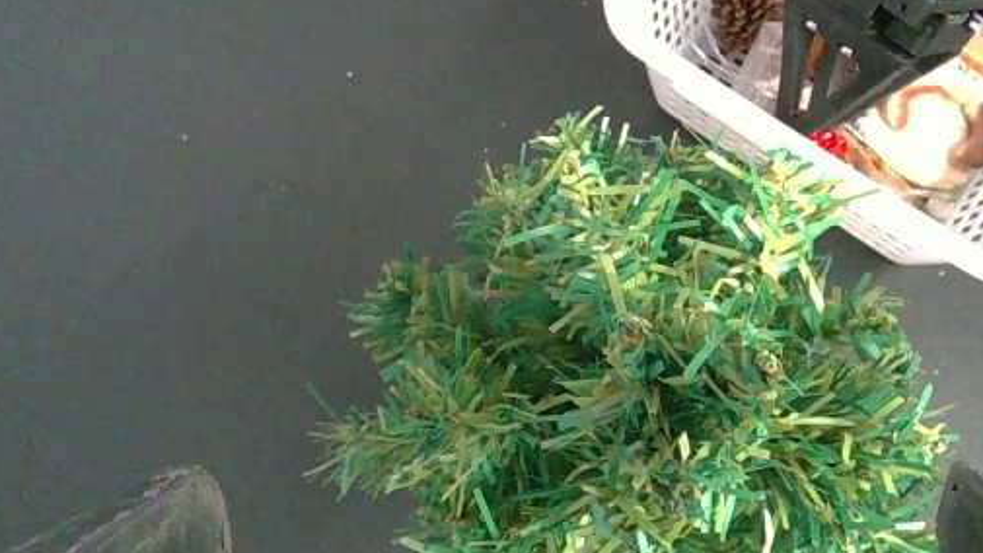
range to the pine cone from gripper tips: 435 mm
